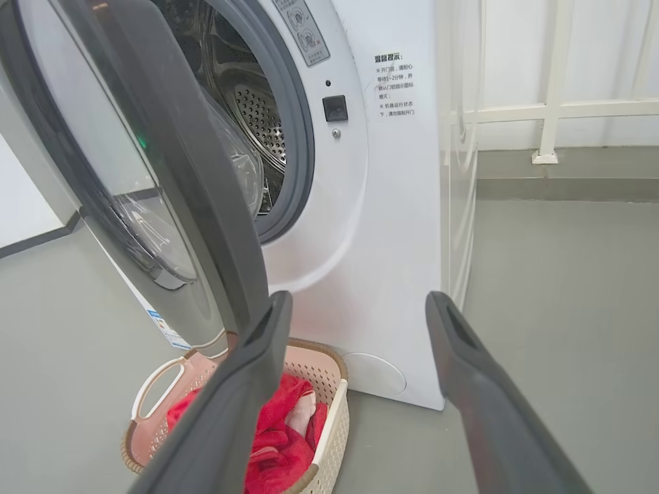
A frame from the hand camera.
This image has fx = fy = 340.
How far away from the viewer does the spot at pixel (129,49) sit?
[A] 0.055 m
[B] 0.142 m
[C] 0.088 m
B

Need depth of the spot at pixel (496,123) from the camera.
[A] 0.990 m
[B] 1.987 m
A

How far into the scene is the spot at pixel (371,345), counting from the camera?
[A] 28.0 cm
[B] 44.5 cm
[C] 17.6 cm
B

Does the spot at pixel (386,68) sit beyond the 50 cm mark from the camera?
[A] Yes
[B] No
B

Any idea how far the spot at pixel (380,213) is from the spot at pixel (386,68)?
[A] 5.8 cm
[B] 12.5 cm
B

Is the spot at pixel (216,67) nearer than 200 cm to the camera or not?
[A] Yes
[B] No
A

